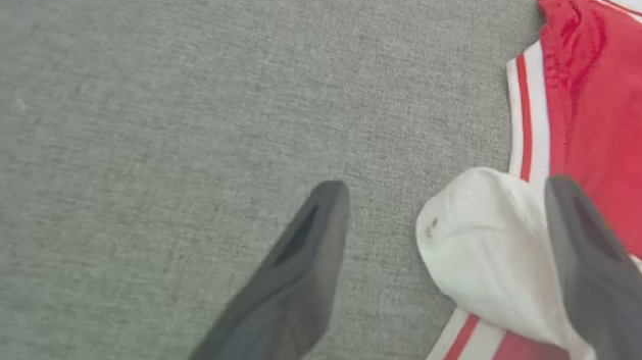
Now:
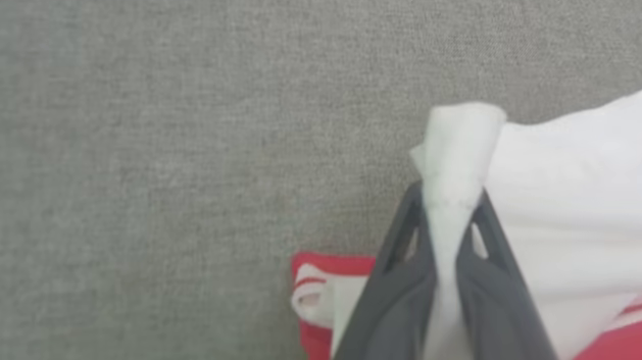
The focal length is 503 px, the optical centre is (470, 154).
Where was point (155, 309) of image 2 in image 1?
[368, 130]
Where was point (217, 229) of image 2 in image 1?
[419, 94]
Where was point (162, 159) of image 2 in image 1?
[387, 40]
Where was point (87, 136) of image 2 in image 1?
[338, 11]
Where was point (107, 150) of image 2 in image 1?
[350, 24]
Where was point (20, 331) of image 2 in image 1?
[273, 114]
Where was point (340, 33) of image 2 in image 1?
[518, 0]
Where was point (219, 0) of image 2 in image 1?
out of view
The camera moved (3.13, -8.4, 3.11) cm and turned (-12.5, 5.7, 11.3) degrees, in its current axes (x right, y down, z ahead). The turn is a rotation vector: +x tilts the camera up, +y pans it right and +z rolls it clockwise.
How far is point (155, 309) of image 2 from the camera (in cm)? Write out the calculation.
Match in image 1: (368, 130)
Lens distortion: small
Corrected for the turn = (368, 130) rotated by (12.5, -5.7, -11.3) degrees = (297, 43)
Parallax in y = 43 - 309 = -266 px
Pixels from centre = 43 - 154 = -111 px
Depth = (focal length * move down - pixels from centre * move ahead) / parallax = (503 * (-8.4) - (-111) * 3.11) / (-266) = (-4225.2 - (-345.21)) / (-266) = -3879.99 / (-266) = 14.6 cm
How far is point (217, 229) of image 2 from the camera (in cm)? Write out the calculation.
Match in image 1: (419, 94)
Lens distortion: small
Corrected for the turn = (419, 94) rotated by (12.5, -5.7, -11.3) degrees = (341, -6)
Parallax in y = -6 - 229 = -235 px
Pixels from centre = -6 - 154 = -160 px
Depth = (focal length * move down - pixels from centre * move ahead) / parallax = (503 * (-8.4) - (-160) * 3.11) / (-235) = (-4225.2 - (-497.6)) / (-235) = -3727.6 / (-235) = 15.9 cm
